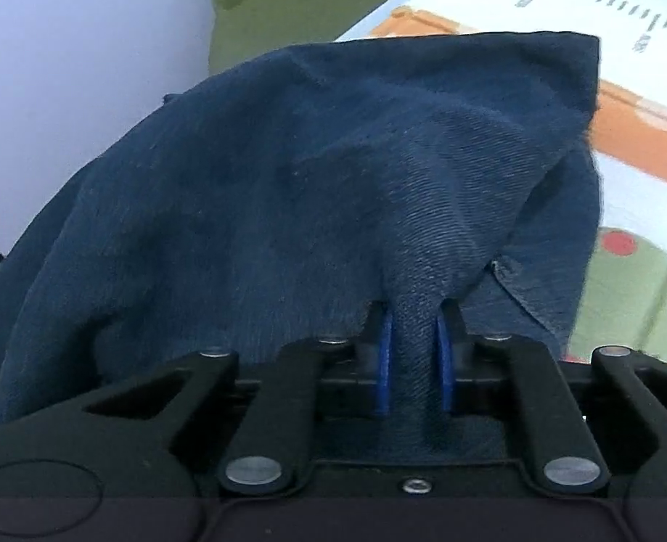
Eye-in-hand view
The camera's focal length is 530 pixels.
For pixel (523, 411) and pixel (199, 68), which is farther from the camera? pixel (199, 68)
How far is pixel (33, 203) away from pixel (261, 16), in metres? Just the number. 0.600
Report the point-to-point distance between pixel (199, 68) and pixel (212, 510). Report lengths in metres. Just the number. 1.213
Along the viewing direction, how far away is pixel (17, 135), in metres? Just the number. 0.898
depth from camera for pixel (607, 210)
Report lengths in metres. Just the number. 0.287
